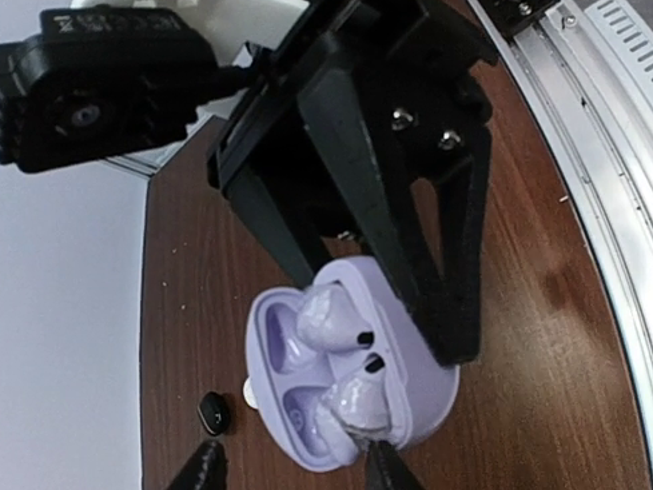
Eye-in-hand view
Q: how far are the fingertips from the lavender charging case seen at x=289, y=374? 0.9 inches away.
